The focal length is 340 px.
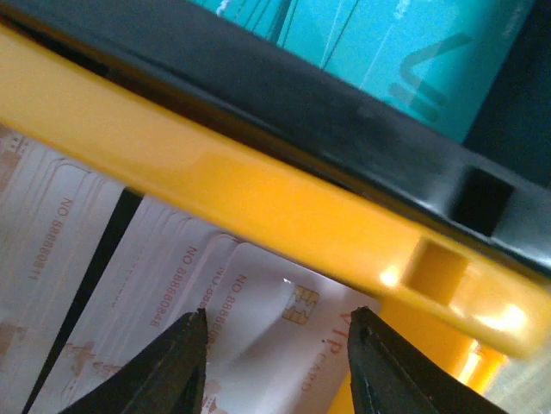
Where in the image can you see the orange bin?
[259,198]

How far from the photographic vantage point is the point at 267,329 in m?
0.10

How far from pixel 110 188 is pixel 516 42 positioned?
13.8cm

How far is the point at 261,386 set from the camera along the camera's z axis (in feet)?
0.34

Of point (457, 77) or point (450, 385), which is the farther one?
point (457, 77)

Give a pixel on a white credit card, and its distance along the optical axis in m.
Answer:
(275,346), 0.103 m

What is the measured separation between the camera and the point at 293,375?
0.10 m

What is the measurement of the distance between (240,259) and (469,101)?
0.09m

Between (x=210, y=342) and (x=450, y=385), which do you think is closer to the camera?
(x=450, y=385)

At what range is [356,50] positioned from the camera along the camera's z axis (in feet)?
0.36

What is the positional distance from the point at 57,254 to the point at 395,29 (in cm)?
12.6

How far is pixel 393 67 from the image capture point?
4.37 inches

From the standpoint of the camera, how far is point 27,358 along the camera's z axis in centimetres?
10.0

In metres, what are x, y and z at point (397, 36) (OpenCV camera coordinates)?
(0.041, -0.057, 0.110)

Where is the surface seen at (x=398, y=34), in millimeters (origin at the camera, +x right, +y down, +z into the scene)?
(41, -58, 110)

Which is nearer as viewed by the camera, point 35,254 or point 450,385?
point 450,385

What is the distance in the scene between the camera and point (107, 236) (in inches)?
3.85

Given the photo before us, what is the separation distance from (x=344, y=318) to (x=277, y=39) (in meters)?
0.09

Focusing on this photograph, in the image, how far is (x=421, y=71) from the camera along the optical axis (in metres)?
0.11
